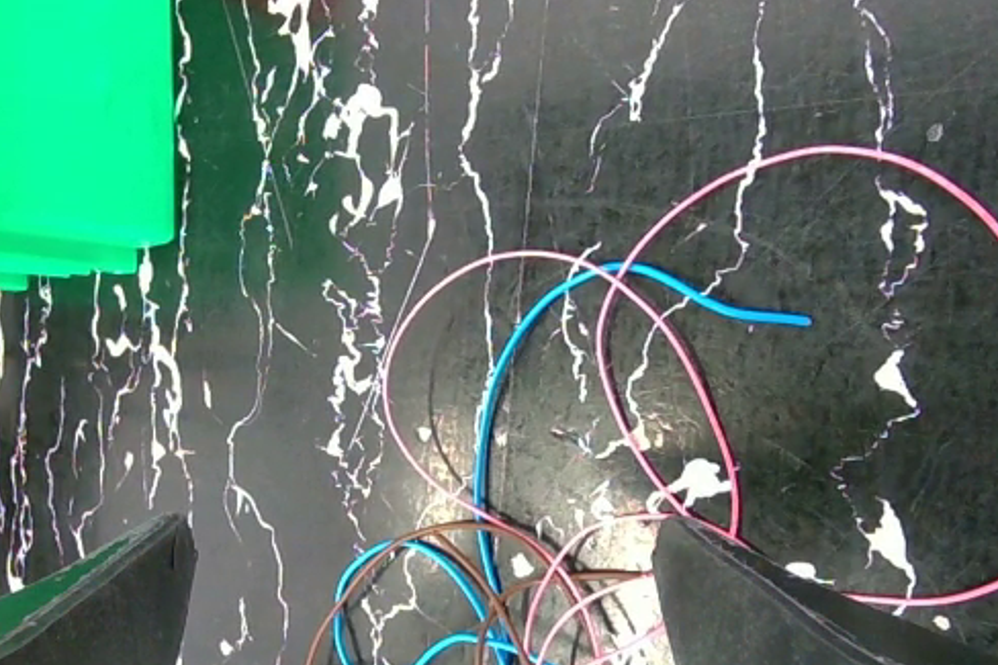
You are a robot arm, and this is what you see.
What's the approach distance from the fingertips to the green bin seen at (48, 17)?
=> approximately 18.5 cm
sideways offset the green bin vs gripper
=> 12.1 cm to the left
